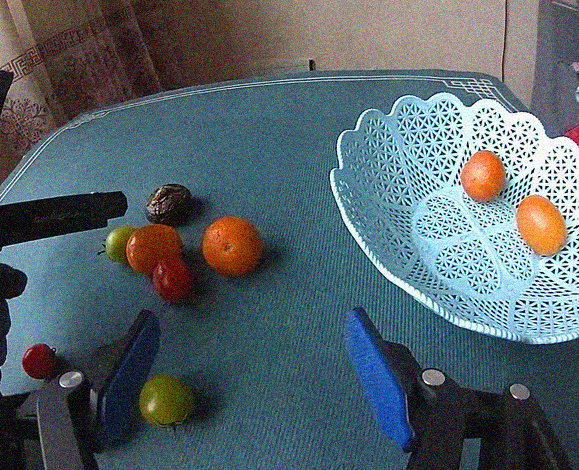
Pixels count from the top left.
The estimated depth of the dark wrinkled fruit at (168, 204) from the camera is 24.4 cm.
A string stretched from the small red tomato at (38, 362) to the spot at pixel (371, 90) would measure 45.5 cm.
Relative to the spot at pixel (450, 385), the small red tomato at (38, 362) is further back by 8.5 cm.
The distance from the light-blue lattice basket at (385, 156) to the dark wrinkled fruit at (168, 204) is 17.3 cm.
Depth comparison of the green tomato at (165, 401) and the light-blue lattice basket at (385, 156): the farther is the light-blue lattice basket.
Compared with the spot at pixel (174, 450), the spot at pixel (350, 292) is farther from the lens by 5.8 cm.
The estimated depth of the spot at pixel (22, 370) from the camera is 16.8 cm.
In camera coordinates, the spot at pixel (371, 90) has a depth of 38.6 cm.
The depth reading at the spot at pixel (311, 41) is 118.1 cm.
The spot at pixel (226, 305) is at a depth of 19.9 cm.
